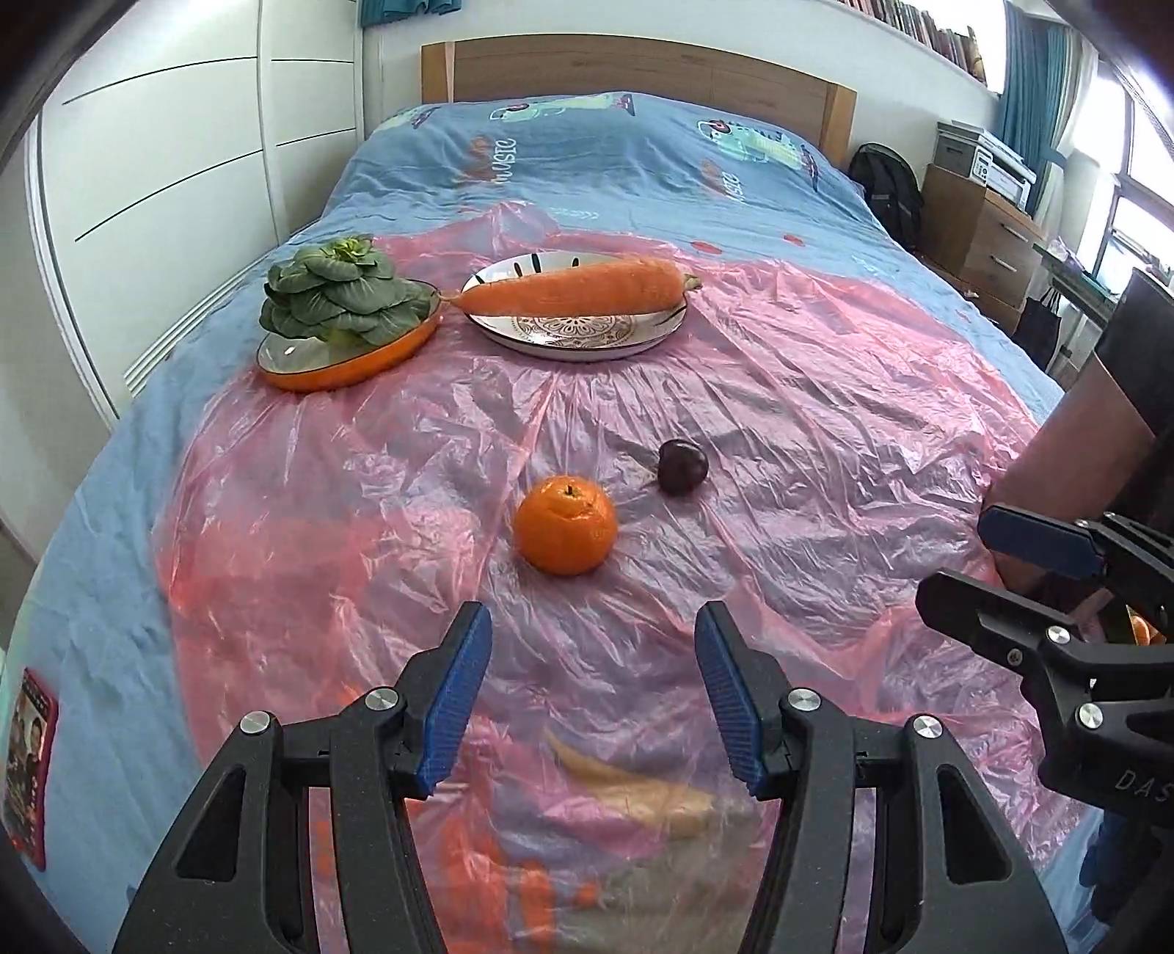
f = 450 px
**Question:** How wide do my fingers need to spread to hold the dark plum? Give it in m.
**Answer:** ~0.028 m

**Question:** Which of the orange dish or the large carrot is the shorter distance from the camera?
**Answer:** the orange dish

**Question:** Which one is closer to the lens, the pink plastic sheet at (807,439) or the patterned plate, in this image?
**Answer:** the pink plastic sheet

